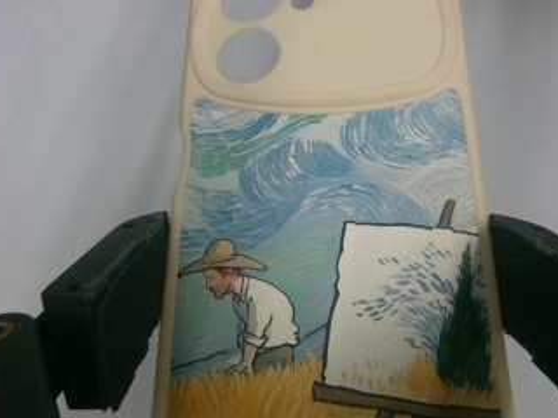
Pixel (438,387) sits 7.0 cm from the camera.
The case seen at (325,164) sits 8.5 cm from the camera.
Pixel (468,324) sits 7.4 cm from the camera.
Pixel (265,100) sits 9.2 cm from the camera.
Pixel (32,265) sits 21.4 cm from the camera.
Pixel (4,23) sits 27.4 cm from the camera.
